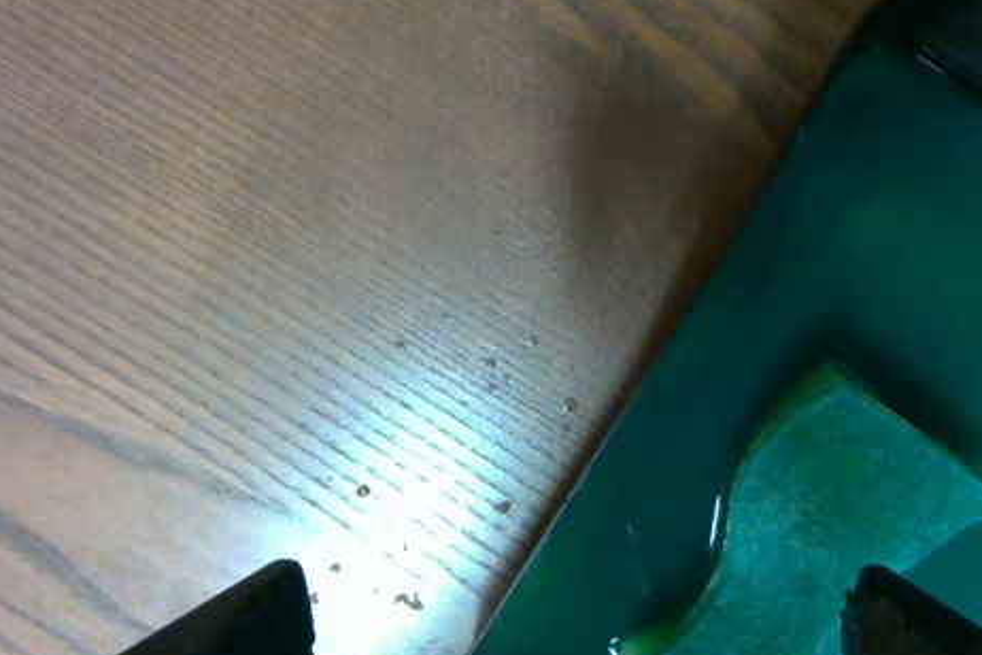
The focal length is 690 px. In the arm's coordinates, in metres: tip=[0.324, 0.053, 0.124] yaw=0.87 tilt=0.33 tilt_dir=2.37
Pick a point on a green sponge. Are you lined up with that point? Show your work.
Green sponge: pixel (830, 526)
Spot straight below the gripper: (567, 408)
Error right in the image ≈ 0.078 m
Error up in the image ≈ -0.029 m
Image right, in the arm's axes = (cos(yaw), sin(yaw)) = (cos(0.87), sin(0.87)) = (0.645, 0.764)
Image up, in the arm's axes = (-sin(yaw), cos(yaw)) = (-0.764, 0.645)
Move = error right · image right + error up · image up = 0.078 · (0.645, 0.764) + (-0.029) · (-0.764, 0.645) = (0.072, 0.041) m
Goal = tip + move = (0.324, 0.053) + (0.072, 0.041) = (0.396, 0.094) m
Length of the move = √(0.072² + 0.041²) = 0.083 m
Lined up (within 0.02 m)? 0.083 ≥ 0.02, so no
